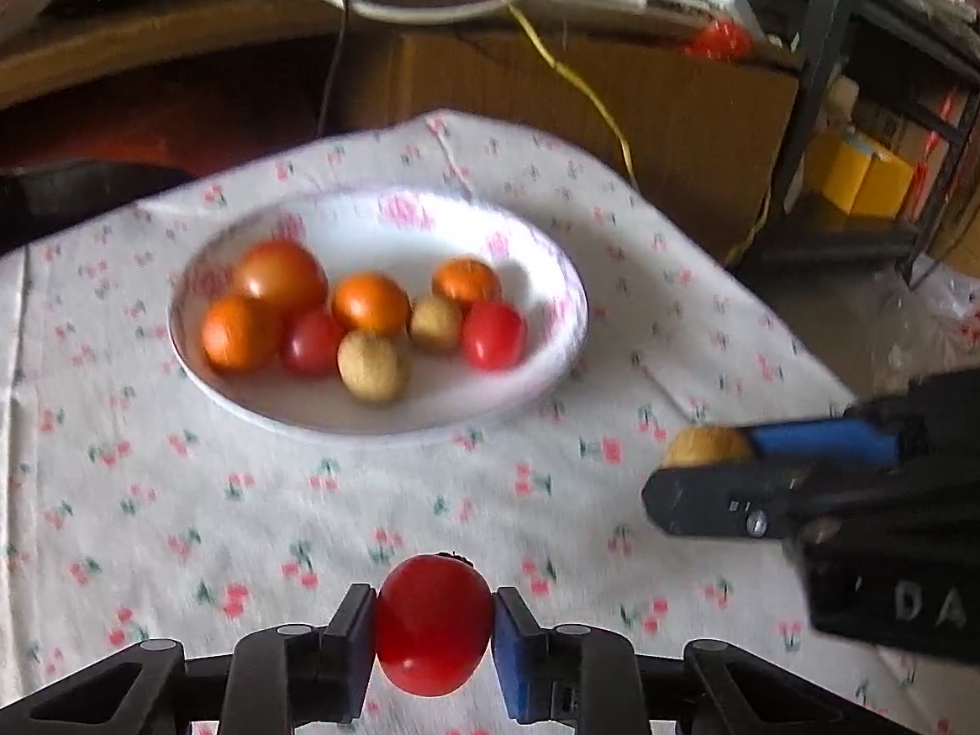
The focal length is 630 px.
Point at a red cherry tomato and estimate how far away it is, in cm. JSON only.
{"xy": [434, 623], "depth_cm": 13.5}
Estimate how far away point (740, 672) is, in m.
0.085
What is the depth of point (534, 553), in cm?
22.0
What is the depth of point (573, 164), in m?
0.403
